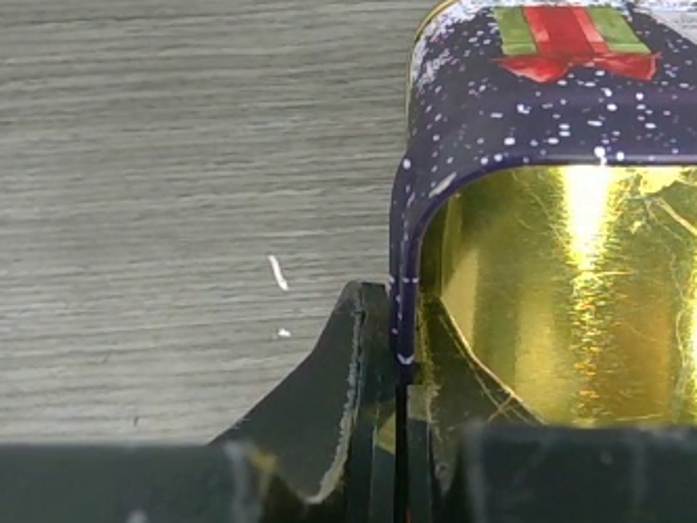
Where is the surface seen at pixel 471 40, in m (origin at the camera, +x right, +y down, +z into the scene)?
(0.018, -0.032, 0.117)

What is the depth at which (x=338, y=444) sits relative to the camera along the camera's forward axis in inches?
3.17

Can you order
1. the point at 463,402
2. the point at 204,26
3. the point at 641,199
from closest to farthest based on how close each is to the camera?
the point at 463,402
the point at 641,199
the point at 204,26

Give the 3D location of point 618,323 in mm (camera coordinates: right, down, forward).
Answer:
(57, 13, 170)

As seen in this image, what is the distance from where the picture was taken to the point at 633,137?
92 millimetres

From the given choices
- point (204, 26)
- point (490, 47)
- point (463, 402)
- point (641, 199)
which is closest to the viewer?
point (463, 402)

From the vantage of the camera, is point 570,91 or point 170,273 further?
point 170,273

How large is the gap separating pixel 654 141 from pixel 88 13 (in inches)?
7.57

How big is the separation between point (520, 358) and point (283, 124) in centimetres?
10.6

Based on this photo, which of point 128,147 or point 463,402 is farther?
point 128,147

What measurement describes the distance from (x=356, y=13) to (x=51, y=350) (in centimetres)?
13.2

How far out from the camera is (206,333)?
246mm

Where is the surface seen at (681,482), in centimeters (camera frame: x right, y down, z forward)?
(1.4, 0.9, 3.3)

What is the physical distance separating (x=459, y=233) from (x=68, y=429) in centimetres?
14.6

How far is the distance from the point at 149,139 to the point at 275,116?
1.45 inches

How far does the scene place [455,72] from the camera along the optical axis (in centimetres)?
11.1

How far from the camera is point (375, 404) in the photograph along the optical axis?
0.319ft

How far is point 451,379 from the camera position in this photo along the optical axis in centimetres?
10.0

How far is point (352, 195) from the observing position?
0.24 meters

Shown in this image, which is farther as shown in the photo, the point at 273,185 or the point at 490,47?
the point at 273,185

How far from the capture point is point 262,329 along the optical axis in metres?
0.25

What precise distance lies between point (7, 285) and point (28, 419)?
3.9cm

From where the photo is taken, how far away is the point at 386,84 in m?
0.24
